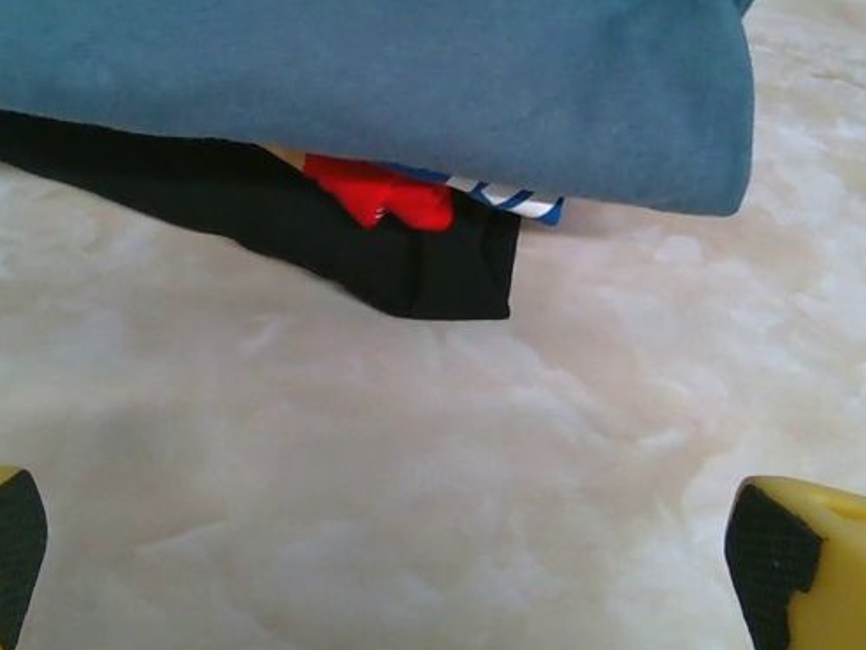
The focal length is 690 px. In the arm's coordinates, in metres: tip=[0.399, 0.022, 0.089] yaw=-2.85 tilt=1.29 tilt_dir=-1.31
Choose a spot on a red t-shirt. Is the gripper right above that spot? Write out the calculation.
Red t-shirt: pixel (376, 197)
Where the gripper would land: below the picture
Gap right in the picture ~ 0.002 m
Gap up in the picture ~ 0.111 m
Picture right, in the arm's axes = (cos(yaw), sin(yaw)) = (cos(-2.85), sin(-2.85)) = (-0.958, -0.287)
Picture up, in the arm's axes = (-sin(yaw), cos(yaw)) = (0.287, -0.958)
Move = gap right * picture right + gap up * picture up = 0.002 * (-0.958, -0.287) + 0.111 * (0.287, -0.958) = (0.030, -0.107) m
Goal = tip + move = (0.399, 0.022) + (0.030, -0.107) = (0.429, -0.085) m
Distance to move = sqrt(0.030**2 + (-0.107)**2) = 0.111 m
Lined up (within 0.02 m)? 0.111 >= 0.02, so no
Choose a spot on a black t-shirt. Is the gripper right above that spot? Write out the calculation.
Black t-shirt: pixel (390, 259)
Where the gripper would land: below the picture
Gap right in the picture ~ 0.008 m
Gap up in the picture ~ 0.106 m
Picture right, in the arm's axes = (cos(yaw), sin(yaw)) = (cos(-2.85), sin(-2.85)) = (-0.958, -0.287)
Picture up, in the arm's axes = (-sin(yaw), cos(yaw)) = (0.287, -0.958)
Move = gap right * picture right + gap up * picture up = 0.008 * (-0.958, -0.287) + 0.106 * (0.287, -0.958) = (0.023, -0.104) m
Goal = tip + move = (0.399, 0.022) + (0.023, -0.104) = (0.422, -0.082) m
Distance to move = sqrt(0.023**2 + (-0.104)**2) = 0.107 m
Lined up (within 0.02 m)? 0.107 >= 0.02, so no
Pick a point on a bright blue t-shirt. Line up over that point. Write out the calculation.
Bright blue t-shirt: pixel (513, 201)
Where the gripper would land: below the picture
Gap right in the picture ~ 0.037 m
Gap up in the picture ~ 0.099 m
Picture right, in the arm's axes = (cos(yaw), sin(yaw)) = (cos(-2.85), sin(-2.85)) = (-0.958, -0.287)
Picture up, in the arm's axes = (-sin(yaw), cos(yaw)) = (0.287, -0.958)
Move = gap right * picture right + gap up * picture up = 0.037 * (-0.958, -0.287) + 0.099 * (0.287, -0.958) = (-0.007, -0.105) m
Goal = tip + move = (0.399, 0.022) + (-0.007, -0.105) = (0.392, -0.083) m
Distance to move = sqrt((-0.007)**2 + (-0.105)**2) = 0.105 m
Lined up already (within 0.02 m)? 0.105 >= 0.02, so no
